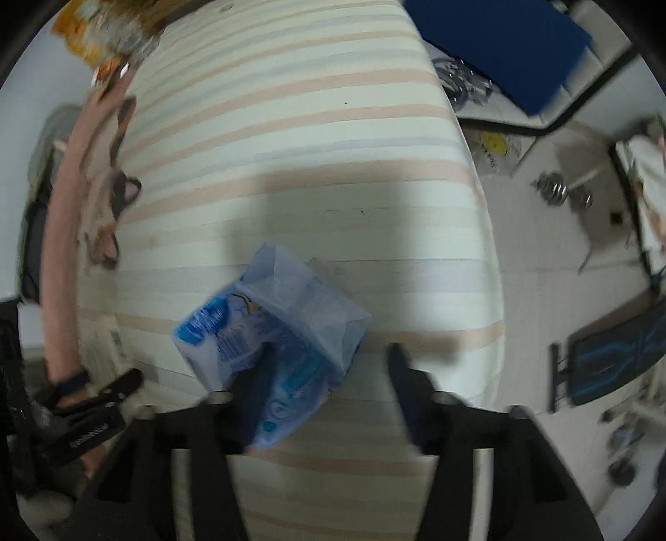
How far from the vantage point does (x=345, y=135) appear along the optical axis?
0.466ft

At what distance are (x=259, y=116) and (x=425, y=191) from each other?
0.130 metres

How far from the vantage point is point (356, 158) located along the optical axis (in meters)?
0.140

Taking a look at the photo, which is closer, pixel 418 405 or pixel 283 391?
pixel 418 405

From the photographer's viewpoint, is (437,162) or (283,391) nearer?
(283,391)

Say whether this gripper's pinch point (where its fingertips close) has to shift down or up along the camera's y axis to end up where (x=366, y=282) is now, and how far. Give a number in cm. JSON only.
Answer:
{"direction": "up", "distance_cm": 3.7}

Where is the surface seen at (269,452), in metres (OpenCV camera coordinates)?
(-0.042, 0.116, 0.146)

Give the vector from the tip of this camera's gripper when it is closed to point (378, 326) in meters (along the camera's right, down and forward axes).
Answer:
(0.025, -0.013, 0.005)

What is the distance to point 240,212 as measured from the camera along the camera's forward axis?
0.154 m

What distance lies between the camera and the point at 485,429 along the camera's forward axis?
61 mm

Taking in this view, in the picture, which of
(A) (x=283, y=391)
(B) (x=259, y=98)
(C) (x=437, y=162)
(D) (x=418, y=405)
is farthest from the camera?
(B) (x=259, y=98)

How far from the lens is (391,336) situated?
0.437 ft

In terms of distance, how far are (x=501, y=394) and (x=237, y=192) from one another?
1.034 metres

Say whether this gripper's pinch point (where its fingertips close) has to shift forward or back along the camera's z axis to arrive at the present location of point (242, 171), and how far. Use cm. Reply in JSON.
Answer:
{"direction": "forward", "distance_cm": 2.6}

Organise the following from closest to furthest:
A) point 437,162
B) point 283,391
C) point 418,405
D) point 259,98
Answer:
point 418,405 < point 283,391 < point 437,162 < point 259,98

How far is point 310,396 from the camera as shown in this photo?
0.108 meters

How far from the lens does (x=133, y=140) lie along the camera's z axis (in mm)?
191

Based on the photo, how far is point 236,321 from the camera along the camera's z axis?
0.367 ft

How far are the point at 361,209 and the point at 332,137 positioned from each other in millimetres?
54

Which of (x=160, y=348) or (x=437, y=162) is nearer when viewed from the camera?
(x=437, y=162)

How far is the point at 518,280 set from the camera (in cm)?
75.7

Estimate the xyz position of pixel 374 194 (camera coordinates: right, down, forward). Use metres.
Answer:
(0.025, -0.050, 0.137)

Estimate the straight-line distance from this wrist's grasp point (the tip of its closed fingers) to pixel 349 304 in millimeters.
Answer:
27

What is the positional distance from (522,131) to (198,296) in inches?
27.78

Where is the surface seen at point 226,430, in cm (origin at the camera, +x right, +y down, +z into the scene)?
(-3.3, 4.7, 6.8)

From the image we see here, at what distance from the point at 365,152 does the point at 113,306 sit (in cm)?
25.5

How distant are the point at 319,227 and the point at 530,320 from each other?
974mm
